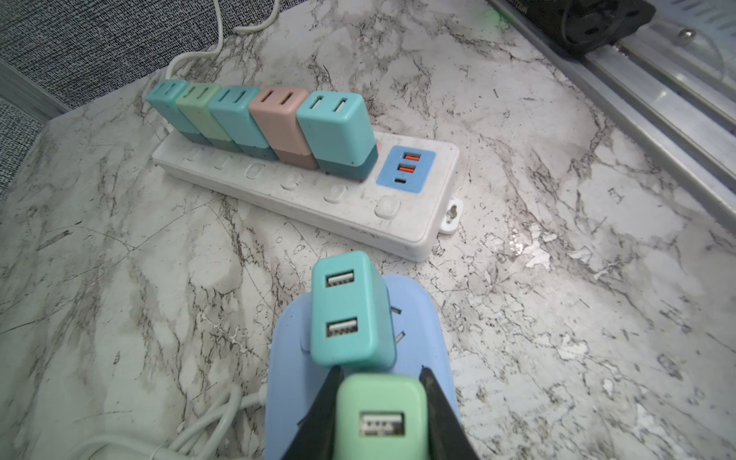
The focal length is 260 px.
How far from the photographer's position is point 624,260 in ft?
0.490

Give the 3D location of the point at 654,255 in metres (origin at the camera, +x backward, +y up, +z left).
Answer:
(-0.147, -0.011, -0.159)

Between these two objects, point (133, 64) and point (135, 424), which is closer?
point (135, 424)

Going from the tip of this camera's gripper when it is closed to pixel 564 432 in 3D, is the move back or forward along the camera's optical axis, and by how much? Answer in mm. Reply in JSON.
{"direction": "forward", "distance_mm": 28}

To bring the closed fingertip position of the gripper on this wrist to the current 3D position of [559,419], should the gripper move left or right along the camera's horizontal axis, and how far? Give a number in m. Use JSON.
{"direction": "right", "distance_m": 0.089}

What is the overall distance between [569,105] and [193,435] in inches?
13.43

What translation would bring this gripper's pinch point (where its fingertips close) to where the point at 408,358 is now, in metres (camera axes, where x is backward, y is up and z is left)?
(-0.010, 0.003, -0.013)

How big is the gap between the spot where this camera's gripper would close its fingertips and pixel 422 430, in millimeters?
33

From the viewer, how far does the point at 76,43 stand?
0.423 meters

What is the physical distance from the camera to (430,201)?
0.159 meters

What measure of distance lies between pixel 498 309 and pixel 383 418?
0.112 metres

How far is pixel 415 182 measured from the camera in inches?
6.58

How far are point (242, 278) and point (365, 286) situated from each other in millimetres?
145

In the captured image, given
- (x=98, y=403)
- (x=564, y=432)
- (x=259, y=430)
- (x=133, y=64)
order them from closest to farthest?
1. (x=564, y=432)
2. (x=259, y=430)
3. (x=98, y=403)
4. (x=133, y=64)

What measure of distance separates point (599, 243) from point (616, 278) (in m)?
0.021

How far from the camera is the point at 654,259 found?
146mm

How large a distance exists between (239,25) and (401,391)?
548mm

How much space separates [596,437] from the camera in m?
0.120

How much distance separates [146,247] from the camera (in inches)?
9.21

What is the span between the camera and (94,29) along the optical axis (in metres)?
0.416

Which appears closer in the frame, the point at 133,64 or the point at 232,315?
the point at 232,315

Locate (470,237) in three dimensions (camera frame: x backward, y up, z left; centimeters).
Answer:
(-17.5, -0.2, -6.4)

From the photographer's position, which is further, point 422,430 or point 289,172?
point 289,172

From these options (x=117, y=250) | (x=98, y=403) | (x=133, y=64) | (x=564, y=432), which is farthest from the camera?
(x=133, y=64)

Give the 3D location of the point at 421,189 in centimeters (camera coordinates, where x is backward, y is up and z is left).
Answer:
(-16.4, 2.6, -2.9)

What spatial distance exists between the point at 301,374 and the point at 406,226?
0.091 metres

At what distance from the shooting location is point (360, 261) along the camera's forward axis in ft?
0.324
